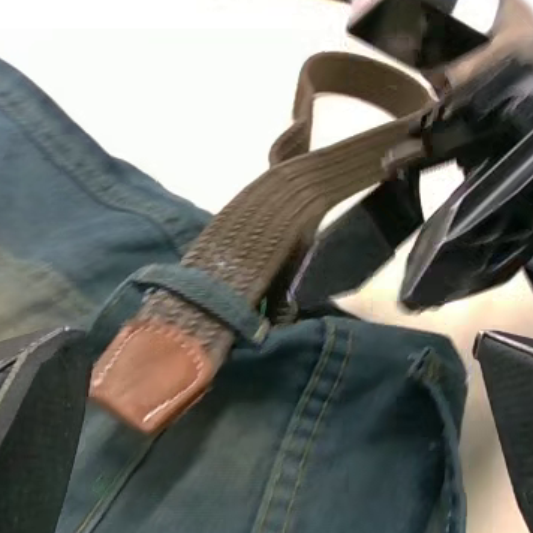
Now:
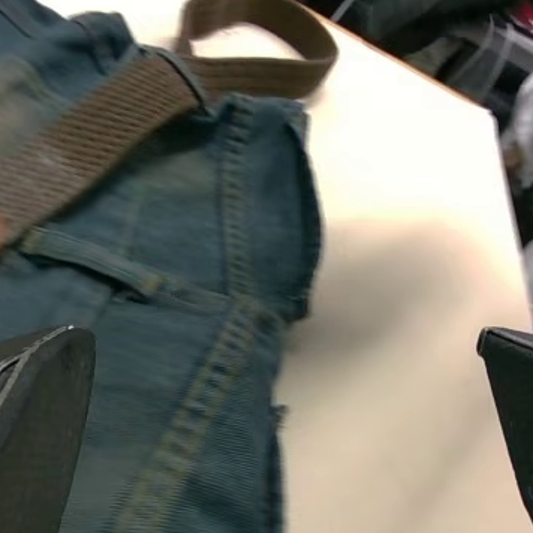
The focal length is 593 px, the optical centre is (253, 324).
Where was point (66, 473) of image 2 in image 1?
on the gripper
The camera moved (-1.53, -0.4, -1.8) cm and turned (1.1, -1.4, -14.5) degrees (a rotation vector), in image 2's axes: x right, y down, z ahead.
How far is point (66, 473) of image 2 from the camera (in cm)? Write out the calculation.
Match in image 1: it moves with the camera, so can't triangulate
Estimated depth: about 8.7 cm
